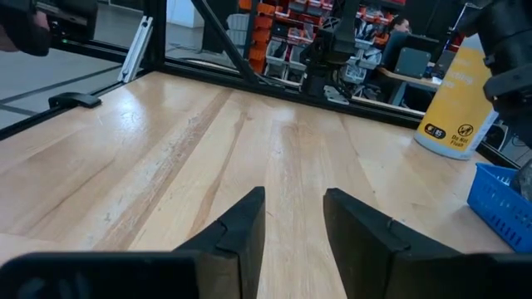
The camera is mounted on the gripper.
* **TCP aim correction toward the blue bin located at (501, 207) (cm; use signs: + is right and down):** (25.8, 11.4)
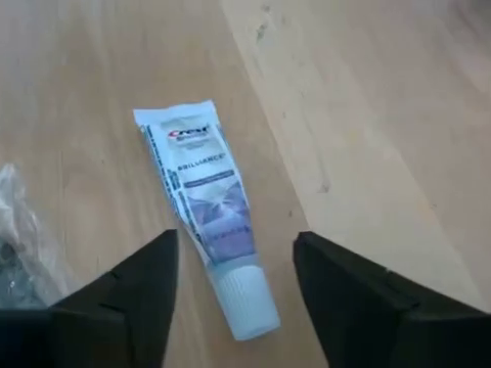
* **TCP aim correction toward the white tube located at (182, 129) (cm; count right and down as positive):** (-2.0, -2.9)
